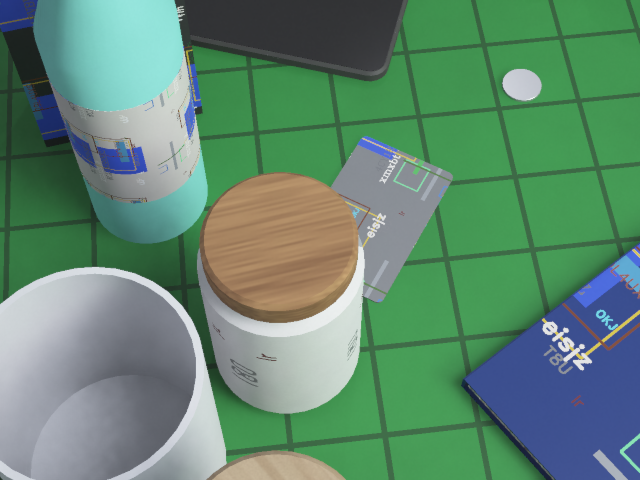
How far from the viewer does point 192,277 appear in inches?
22.60

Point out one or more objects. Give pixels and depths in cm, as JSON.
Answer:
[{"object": "card", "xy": [388, 207], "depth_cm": 59.2}, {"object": "jar", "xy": [282, 290], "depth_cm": 44.5}]

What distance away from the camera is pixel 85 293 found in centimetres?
46.8

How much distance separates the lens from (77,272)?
17.87 inches

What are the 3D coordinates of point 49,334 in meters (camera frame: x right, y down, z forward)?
(-0.115, 0.040, 0.484)

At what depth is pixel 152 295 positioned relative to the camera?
0.455 metres

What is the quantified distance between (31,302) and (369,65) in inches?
9.98

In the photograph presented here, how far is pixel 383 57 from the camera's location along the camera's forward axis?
63.1 cm

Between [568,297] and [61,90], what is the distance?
0.259m

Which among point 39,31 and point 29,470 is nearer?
point 39,31

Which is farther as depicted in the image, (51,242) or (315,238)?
(51,242)

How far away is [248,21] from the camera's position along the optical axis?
64.4 cm

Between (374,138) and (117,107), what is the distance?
175mm

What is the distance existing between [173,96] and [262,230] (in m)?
0.082

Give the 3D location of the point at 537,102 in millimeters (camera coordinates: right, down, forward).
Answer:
(119, -75, 625)

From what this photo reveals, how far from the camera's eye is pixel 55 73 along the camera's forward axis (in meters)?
0.473

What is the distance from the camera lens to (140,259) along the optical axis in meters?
0.579

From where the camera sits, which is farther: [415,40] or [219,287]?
[415,40]
